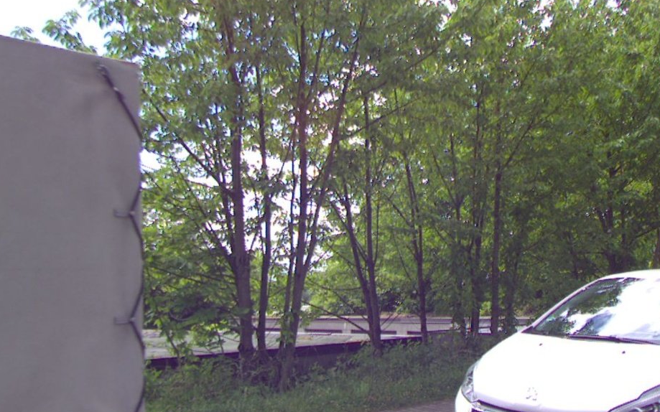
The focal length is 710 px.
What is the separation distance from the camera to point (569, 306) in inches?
217

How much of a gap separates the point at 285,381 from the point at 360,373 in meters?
1.28

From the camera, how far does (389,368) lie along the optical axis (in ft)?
31.7

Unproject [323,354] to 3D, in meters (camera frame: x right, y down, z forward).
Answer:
(-0.10, 2.29, 11.23)

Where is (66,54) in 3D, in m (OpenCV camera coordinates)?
(-0.73, -0.40, 2.01)

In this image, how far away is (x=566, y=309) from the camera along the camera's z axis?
545 centimetres

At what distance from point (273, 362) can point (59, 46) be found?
7.04 meters

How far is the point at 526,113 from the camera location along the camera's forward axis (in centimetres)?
1096

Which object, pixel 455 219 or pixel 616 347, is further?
pixel 455 219

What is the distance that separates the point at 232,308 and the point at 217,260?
603 millimetres

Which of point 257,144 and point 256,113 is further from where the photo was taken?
point 257,144

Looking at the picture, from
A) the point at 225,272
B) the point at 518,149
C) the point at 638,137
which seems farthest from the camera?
the point at 638,137

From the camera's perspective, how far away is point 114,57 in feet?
6.93

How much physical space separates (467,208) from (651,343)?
278 inches

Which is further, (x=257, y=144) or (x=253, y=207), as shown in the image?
(x=257, y=144)

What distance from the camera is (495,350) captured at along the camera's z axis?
16.3 feet

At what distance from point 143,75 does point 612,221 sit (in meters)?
13.9

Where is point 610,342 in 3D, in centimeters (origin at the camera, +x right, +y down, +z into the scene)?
(179, 84, 450)

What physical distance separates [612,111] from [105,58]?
1239 centimetres

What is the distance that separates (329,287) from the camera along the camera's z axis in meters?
11.1

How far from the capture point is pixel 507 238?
11.7m

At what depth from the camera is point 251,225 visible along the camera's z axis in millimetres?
9076

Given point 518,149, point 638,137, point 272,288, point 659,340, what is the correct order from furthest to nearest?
point 638,137, point 518,149, point 272,288, point 659,340
